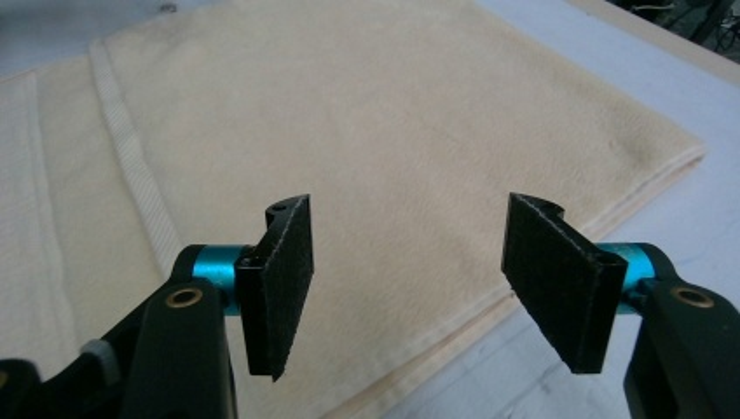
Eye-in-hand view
For pixel (585, 58) and pixel (315, 325), which is farther from the camera?
Answer:
pixel (585, 58)
Nearer to camera: pixel (128, 301), or pixel (330, 192)?
Answer:
pixel (128, 301)
How far away does pixel (107, 79) sit from the point where this was shot in mm? Leave out the unit.
Answer:
293
does pixel (500, 159) exceed 100 mm in distance from the camera
Answer:
Yes.
please estimate depth for pixel (493, 187)
(Unit: mm) Leave out the unit.
Answer:
227
Report the point-to-point distance between pixel (500, 159) and pixel (315, 325). (Unit: mm) Leave out the unit.
Answer:
152
Distance of pixel (330, 192) relative to pixel (585, 58) in mm? Leave out the unit.
Answer:
246
